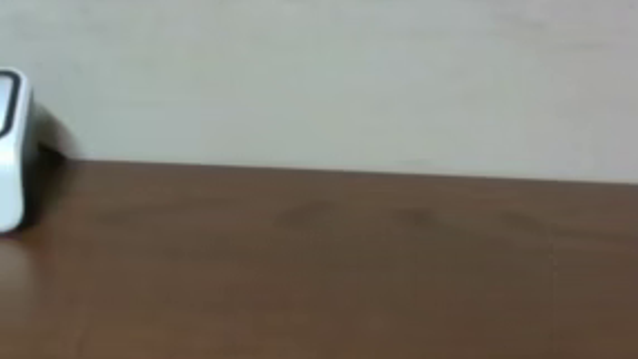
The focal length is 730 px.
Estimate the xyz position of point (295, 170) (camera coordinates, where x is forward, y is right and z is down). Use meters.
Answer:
(0.619, -0.022, -0.007)

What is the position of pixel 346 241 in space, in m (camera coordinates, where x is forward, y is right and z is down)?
(0.509, 0.017, 0.044)

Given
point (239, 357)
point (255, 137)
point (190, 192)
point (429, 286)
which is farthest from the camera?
point (255, 137)

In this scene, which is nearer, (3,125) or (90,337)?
(90,337)

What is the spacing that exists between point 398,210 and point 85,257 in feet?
0.766

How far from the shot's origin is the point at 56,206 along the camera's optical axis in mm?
529

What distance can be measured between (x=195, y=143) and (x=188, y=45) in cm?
8.3

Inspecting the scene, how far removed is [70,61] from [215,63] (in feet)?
0.389

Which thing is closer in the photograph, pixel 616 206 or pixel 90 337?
pixel 90 337

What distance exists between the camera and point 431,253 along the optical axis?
1.656 feet

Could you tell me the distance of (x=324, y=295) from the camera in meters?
0.447

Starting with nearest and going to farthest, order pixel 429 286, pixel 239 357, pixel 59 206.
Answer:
pixel 239 357 → pixel 429 286 → pixel 59 206

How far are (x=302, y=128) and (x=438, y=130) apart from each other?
0.108m

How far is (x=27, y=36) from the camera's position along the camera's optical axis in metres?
0.568

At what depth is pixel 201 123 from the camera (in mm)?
604

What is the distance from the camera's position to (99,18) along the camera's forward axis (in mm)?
566

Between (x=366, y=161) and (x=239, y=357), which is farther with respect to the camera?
(x=366, y=161)

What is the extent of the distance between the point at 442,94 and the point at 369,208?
112 millimetres

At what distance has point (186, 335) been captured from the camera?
0.396m

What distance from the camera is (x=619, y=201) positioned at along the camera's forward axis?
1.975 feet

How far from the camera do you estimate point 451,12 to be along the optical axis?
1.889 ft

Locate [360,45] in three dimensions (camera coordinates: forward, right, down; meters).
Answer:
(0.583, 0.028, -0.101)

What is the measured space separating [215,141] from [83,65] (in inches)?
4.90
